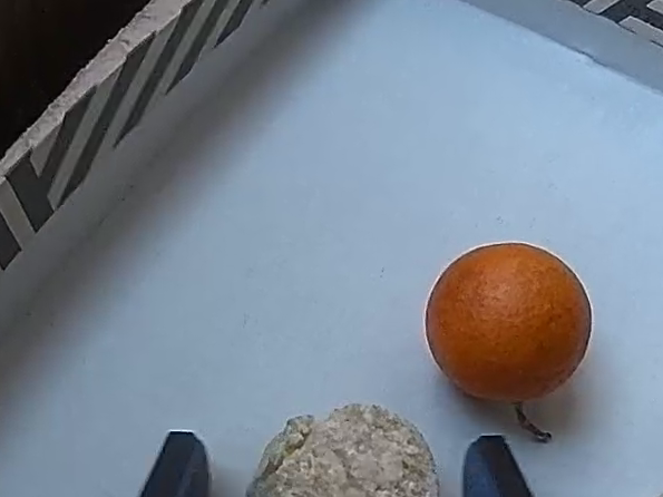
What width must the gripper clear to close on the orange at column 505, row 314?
1.3 inches
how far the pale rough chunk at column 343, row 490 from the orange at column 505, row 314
1.7 inches
